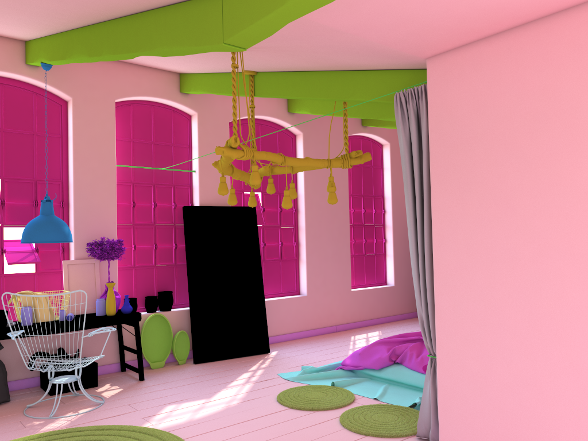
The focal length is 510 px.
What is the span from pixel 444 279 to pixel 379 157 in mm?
7156

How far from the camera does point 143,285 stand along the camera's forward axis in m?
7.16

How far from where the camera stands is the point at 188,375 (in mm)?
6372

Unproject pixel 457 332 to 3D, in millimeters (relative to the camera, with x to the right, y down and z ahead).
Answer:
(1118, 728, 3483)

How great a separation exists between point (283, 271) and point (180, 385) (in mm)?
3216

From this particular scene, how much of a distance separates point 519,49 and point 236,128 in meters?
2.24

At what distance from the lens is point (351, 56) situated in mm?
4009

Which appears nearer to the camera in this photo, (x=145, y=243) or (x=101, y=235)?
(x=101, y=235)

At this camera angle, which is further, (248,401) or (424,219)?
(248,401)

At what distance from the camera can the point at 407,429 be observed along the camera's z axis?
4.28 metres

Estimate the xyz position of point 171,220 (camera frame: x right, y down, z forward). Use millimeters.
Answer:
(-1797, -82, 7462)

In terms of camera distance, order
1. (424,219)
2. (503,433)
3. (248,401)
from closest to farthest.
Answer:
(503,433), (424,219), (248,401)

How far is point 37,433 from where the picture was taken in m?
4.38

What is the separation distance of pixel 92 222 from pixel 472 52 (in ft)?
16.5

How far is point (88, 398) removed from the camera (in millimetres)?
5487

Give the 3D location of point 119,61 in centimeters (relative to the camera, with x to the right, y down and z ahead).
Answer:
(-235, -222, 684)

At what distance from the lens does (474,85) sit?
3384mm

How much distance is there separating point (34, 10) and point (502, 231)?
3.81 m

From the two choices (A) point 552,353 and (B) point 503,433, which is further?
(B) point 503,433

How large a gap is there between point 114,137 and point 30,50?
139cm

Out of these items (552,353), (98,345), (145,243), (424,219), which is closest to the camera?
(552,353)

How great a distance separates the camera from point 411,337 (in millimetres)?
5928

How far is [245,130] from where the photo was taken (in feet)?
27.4
